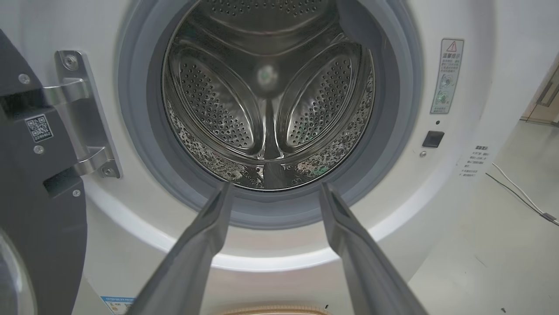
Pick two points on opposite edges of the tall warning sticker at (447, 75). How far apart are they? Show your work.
Real span ≈ 7.9 cm
Endpoints: (441, 113), (453, 39)
Span in the image = √((453 - 441)² + (113 - 39)²) = 75 px
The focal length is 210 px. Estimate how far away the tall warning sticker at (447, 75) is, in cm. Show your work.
Distance = focal length · real span / span in the image = 210 · 7.9 / 75 = 22.1 cm
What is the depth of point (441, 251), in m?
0.776
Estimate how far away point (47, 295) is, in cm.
19.2
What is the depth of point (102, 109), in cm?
21.6
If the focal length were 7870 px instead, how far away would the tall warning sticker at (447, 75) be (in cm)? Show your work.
Distance = focal length · real span / span in the image = 7870 · 7.9 / 75 = 829.0 cm
